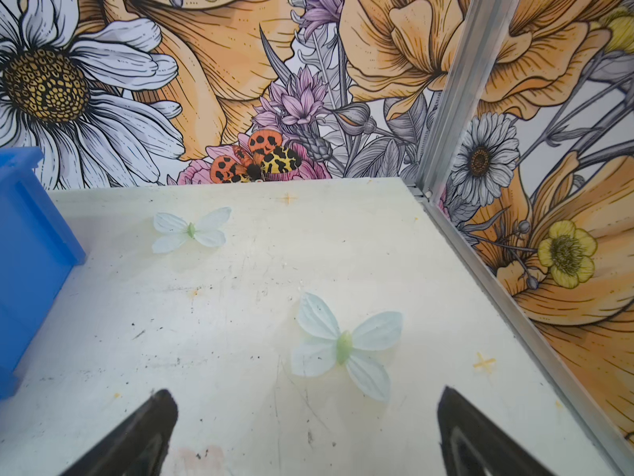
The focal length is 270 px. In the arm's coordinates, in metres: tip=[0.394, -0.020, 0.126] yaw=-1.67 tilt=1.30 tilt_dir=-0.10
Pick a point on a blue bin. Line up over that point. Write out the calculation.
Blue bin: at (7, 250)
Going straight down, the gripper lands: below the picture
Offset right in the picture ≈ -0.245 m
Offset up in the picture ≈ 0.130 m
Picture right, in the arm's axes = (cos(yaw), sin(yaw)) = (cos(-1.67), sin(-1.67)) = (-0.099, -0.995)
Picture up, in the arm's axes = (-sin(yaw), cos(yaw)) = (0.995, -0.099)
Move = offset right · picture right + offset up · picture up = -0.245 · (-0.099, -0.995) + 0.130 · (0.995, -0.099) = (0.154, 0.231) m
Target = tip + move = (0.394, -0.020) + (0.154, 0.231) = (0.548, 0.211) m
Length of the move = √(0.154² + 0.231²) = 0.278 m
Lined up to begin with (within 0.02 m)? 0.278 ≥ 0.02, so no
